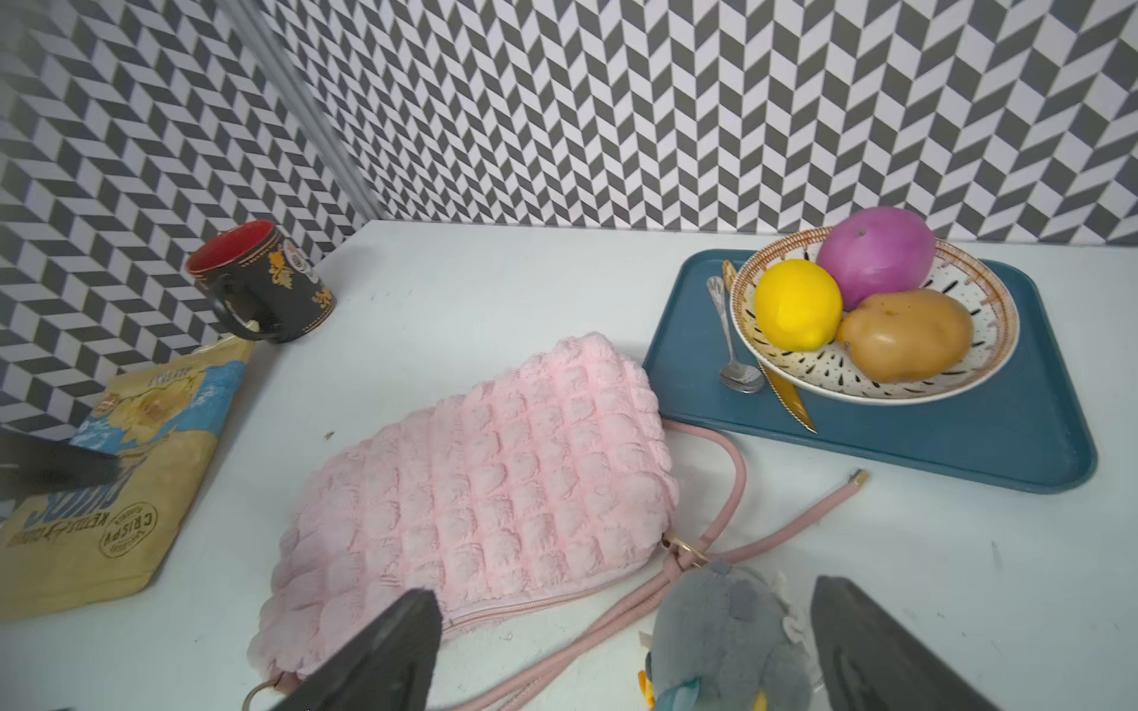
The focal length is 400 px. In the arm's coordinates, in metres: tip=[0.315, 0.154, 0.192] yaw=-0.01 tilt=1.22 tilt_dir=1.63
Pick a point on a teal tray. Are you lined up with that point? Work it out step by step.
Teal tray: pixel (1005, 435)
Where the gripper would land if it went straight down: (645, 673)
Gap right in the picture: about 0.254 m
Gap up in the picture: about 0.127 m
Picture right, in the arm's axes = (cos(yaw), sin(yaw)) = (cos(-0.01), sin(-0.01)) = (1.000, -0.010)
Picture up, in the arm's axes = (-sin(yaw), cos(yaw)) = (0.010, 1.000)
Move = gap right * picture right + gap up * picture up = 0.254 * (1.000, -0.010) + 0.127 * (0.010, 1.000) = (0.255, 0.124) m
New position = tip + move = (0.315, 0.154) + (0.255, 0.124) = (0.570, 0.278) m
Distance to move = sqrt(0.255^2 + 0.124^2) = 0.284 m
Lined up (within 0.02 m)? 0.284 >= 0.02, so no
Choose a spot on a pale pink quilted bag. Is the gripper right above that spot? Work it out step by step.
Pale pink quilted bag: pixel (504, 502)
Where the gripper would land if it went straight down: (645, 673)
Gap right in the picture: about -0.084 m
Gap up in the picture: about 0.089 m
Picture right, in the arm's axes = (cos(yaw), sin(yaw)) = (cos(-0.01), sin(-0.01)) = (1.000, -0.010)
Picture up, in the arm's axes = (-sin(yaw), cos(yaw)) = (0.010, 1.000)
Move = gap right * picture right + gap up * picture up = -0.084 * (1.000, -0.010) + 0.089 * (0.010, 1.000) = (-0.083, 0.090) m
New position = tip + move = (0.315, 0.154) + (-0.083, 0.090) = (0.232, 0.244) m
Distance to move = sqrt((-0.083)^2 + 0.090^2) = 0.122 m
Lined up (within 0.02 m)? 0.122 >= 0.02, so no
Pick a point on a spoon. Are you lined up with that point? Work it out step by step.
Spoon: pixel (741, 376)
Where the gripper would land if it went straight down: (645, 673)
Gap right in the picture: about 0.093 m
Gap up in the picture: about 0.189 m
Picture right, in the arm's axes = (cos(yaw), sin(yaw)) = (cos(-0.01), sin(-0.01)) = (1.000, -0.010)
Picture up, in the arm's axes = (-sin(yaw), cos(yaw)) = (0.010, 1.000)
Move = gap right * picture right + gap up * picture up = 0.093 * (1.000, -0.010) + 0.189 * (0.010, 1.000) = (0.095, 0.188) m
New position = tip + move = (0.315, 0.154) + (0.095, 0.188) = (0.410, 0.342) m
Distance to move = sqrt(0.095^2 + 0.188^2) = 0.211 m
Lined up (within 0.02 m)? 0.211 >= 0.02, so no
